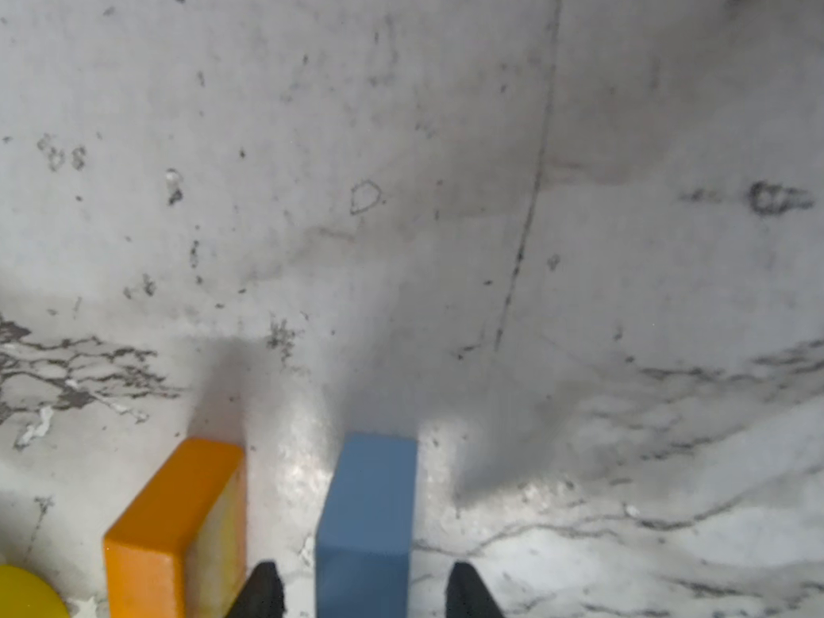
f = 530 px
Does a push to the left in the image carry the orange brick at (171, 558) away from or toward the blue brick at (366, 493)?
away from

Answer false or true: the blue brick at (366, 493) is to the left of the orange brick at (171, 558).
false

